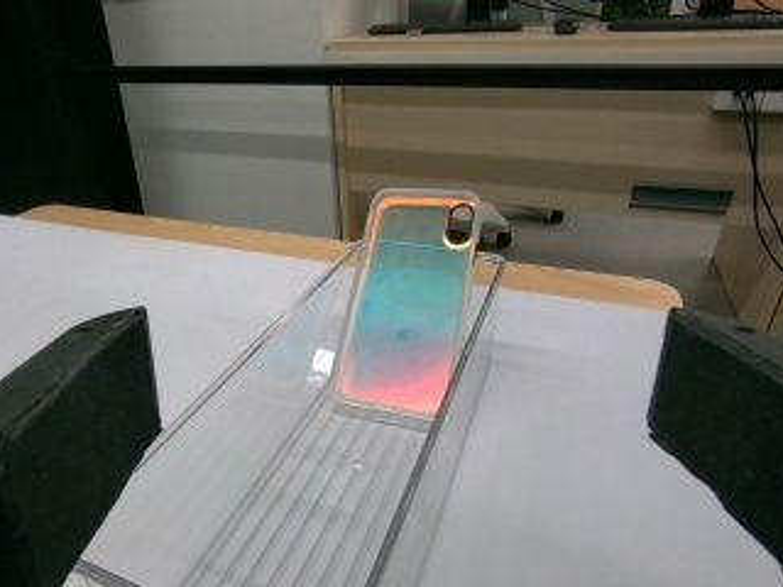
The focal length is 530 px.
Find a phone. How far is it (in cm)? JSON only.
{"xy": [402, 324], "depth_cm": 33.2}
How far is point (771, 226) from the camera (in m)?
1.227
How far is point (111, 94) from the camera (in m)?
1.482
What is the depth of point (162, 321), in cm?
42.1
